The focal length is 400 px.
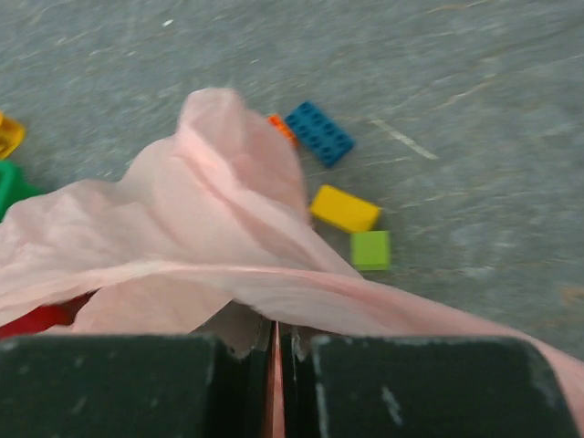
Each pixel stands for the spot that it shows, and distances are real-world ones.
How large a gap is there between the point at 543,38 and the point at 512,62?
1.24 inches

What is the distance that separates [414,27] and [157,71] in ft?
0.890

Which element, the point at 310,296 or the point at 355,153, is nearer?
the point at 310,296

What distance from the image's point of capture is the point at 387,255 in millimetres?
283

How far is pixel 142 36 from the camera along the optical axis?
0.457m

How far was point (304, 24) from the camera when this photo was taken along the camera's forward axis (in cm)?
39.9

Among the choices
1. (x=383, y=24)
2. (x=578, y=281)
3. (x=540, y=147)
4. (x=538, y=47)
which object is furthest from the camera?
(x=383, y=24)

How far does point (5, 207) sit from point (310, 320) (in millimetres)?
375

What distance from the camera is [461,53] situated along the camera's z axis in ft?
1.129

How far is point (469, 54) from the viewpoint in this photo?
0.342 m

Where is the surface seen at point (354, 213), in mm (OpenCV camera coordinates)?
(49, -5, 311)

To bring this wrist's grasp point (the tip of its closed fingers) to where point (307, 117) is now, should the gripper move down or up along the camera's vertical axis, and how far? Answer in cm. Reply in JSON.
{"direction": "up", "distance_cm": 10.8}

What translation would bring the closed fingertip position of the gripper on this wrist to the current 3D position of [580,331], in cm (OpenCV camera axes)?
(19.4, 5.6, 11.0)

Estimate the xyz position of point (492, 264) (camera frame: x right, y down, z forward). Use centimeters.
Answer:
(14.4, 3.3, 28.6)

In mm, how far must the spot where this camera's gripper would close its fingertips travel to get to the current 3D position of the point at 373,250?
151

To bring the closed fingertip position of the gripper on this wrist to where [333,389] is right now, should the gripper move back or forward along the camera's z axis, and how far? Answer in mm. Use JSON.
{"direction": "back", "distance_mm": 118}

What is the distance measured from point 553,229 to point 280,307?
266 millimetres

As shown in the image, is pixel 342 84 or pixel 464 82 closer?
pixel 464 82

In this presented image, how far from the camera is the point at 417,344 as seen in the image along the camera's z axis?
0.111ft

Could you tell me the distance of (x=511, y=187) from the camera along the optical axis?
0.299 meters

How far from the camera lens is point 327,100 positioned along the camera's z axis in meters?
0.364

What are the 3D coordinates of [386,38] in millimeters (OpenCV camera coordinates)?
(88, -168, 368)

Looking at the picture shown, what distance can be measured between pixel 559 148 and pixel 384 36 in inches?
7.04

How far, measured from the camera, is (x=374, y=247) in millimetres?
287

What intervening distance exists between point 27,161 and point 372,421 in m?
0.524

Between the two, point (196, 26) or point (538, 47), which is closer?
point (538, 47)

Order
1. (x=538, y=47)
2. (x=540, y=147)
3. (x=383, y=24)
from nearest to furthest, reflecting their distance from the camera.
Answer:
(x=540, y=147) → (x=538, y=47) → (x=383, y=24)
